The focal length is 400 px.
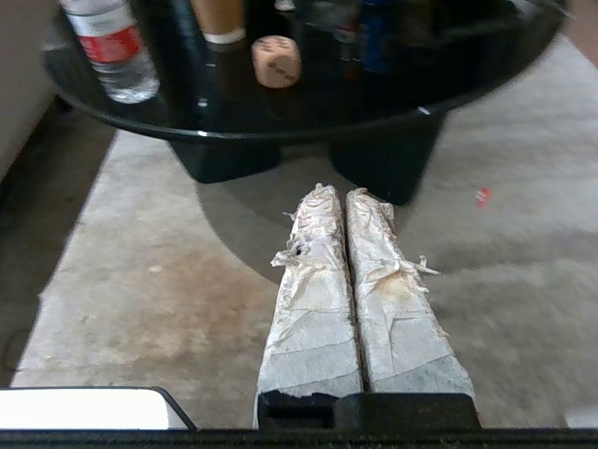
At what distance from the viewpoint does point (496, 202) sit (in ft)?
3.042

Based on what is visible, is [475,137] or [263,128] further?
[475,137]

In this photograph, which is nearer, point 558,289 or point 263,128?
point 263,128

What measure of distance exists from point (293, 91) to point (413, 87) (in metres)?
0.158

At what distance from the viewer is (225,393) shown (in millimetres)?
709

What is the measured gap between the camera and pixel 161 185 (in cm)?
107.9

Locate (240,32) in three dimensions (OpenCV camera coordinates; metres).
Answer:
(-0.094, -0.308, 0.641)

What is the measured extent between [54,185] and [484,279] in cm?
112.9

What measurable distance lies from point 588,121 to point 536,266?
0.558m

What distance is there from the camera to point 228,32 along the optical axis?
0.630m

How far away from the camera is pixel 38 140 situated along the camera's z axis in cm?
127.1

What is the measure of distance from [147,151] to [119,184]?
140 millimetres

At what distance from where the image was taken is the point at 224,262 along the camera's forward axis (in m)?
0.892

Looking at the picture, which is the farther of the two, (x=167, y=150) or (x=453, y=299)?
(x=167, y=150)

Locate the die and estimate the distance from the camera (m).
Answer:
(277, 60), 0.507 m

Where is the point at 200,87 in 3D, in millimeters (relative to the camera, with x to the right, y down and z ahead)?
(-138, -191, 560)

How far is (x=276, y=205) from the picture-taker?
0.988m

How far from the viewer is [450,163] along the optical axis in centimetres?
102.4
